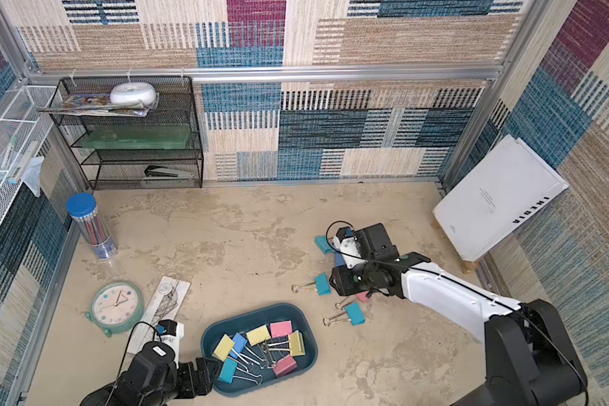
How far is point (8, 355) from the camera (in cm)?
87.5
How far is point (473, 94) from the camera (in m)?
1.035
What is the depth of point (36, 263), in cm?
100.4
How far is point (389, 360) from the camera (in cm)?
87.6
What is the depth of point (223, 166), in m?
1.224
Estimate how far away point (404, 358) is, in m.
0.875
